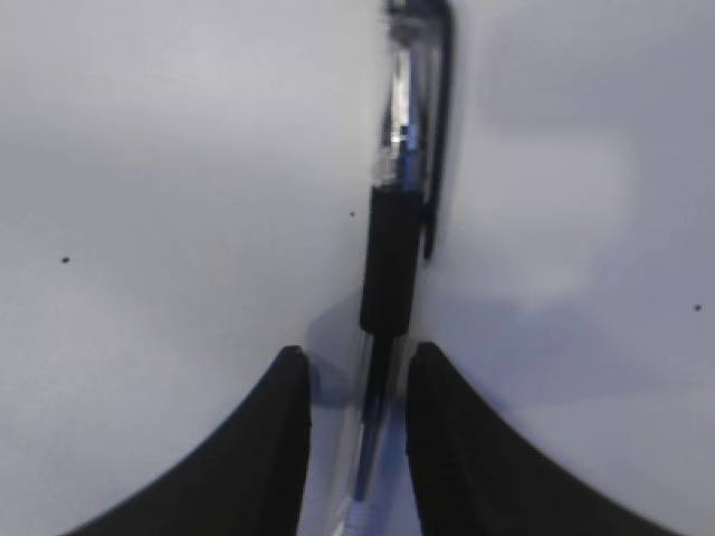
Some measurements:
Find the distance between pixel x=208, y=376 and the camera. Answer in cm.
13.1
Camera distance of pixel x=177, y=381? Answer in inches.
5.2
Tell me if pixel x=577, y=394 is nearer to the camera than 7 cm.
No.
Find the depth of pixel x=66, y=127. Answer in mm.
118
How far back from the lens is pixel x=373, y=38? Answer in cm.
10.7
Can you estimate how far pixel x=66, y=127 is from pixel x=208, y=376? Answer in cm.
6.4
